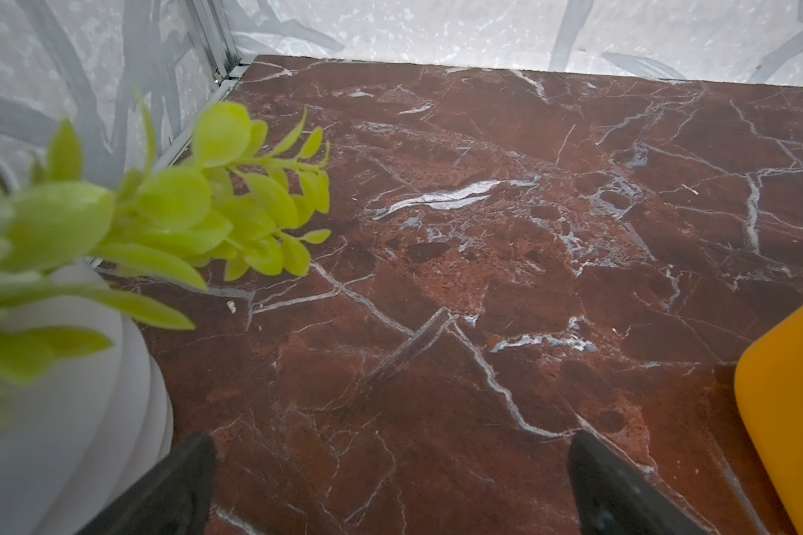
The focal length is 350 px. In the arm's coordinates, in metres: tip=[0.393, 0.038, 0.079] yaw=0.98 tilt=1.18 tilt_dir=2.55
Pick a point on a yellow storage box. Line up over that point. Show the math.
Yellow storage box: pixel (800, 429)
Where the gripper would land: (395, 495)
Offset right in the picture: about 0.151 m
Offset up in the picture: about 0.014 m
Picture right, in the arm's axes = (cos(yaw), sin(yaw)) = (cos(0.98), sin(0.98)) = (0.557, 0.830)
Picture up, in the arm's axes = (-sin(yaw), cos(yaw)) = (-0.830, 0.557)
Move = offset right * picture right + offset up * picture up = 0.151 * (0.557, 0.830) + 0.014 * (-0.830, 0.557) = (0.072, 0.133) m
New position = tip + move = (0.393, 0.038) + (0.072, 0.133) = (0.465, 0.171) m
Distance to move = sqrt(0.072^2 + 0.133^2) = 0.151 m
Lined up already (within 0.02 m)? 0.151 >= 0.02, so no
